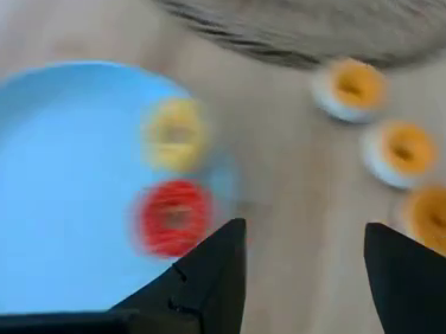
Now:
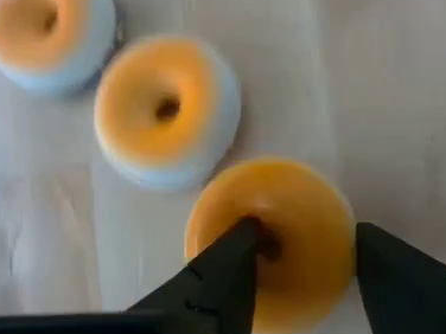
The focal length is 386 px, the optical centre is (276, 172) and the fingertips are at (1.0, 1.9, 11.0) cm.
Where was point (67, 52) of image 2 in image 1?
[364, 109]
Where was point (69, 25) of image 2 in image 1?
[369, 98]
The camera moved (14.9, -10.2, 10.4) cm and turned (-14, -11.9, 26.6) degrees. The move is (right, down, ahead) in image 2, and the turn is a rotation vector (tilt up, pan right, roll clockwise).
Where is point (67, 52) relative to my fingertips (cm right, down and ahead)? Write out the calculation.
Match in image 1: (364, 109)
Lens distortion: small
Without the rotation = (364, 109) rotated by (14, 11.9, -26.6) degrees = (395, -58)
Parallax in x = 395 - 67 = 328 px
Pixels from centre = 395 - 276 = 119 px
Depth = (focal length * move right - pixels from centre * move ahead) / parallax = (386 * 14.9 - 119 * 10.4) / 328 = (5751.4 - 1237.6) / 328 = 4513.8 / 328 = 13.8 cm
Right of the camera: about -7.6 cm
Down from the camera: about -4.4 cm
From the fingertips = (right, down, depth) - fingertips = (-7.6, -4.4, 13.8) - (1.0, 1.9, 11.0) = (-8.6, -6.3, 2.8) cm
Is that point where the fingertips would close? no
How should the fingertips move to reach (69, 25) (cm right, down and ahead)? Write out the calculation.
Match in image 1: (369, 98)
Lens distortion: small
Without the rotation = (369, 98) rotated by (14, 11.9, -26.6) degrees = (395, -74)
Parallax in x = 395 - 69 = 326 px
Pixels from centre = 395 - 276 = 119 px
Depth = (focal length * move right - pixels from centre * move ahead) / parallax = (386 * 14.9 - 119 * 10.4) / 326 = (5751.4 - 1237.6) / 326 = 4513.8 / 326 = 13.8 cm
Right of the camera = (x - centre x) * depth / focal length = (69 - 276) * 13.8 / 386 = -7.4 cm
Down from the camera = (y - centre y) * depth / focal length = (25 - 172) * 13.8 / 386 = -5.3 cm
From the fingertips = (right, down, depth) - fingertips = (-7.4, -5.3, 13.8) - (1.0, 1.9, 11.0) = (-8.4, -7.2, 2.8) cm
Is that point where the fingertips would close? no
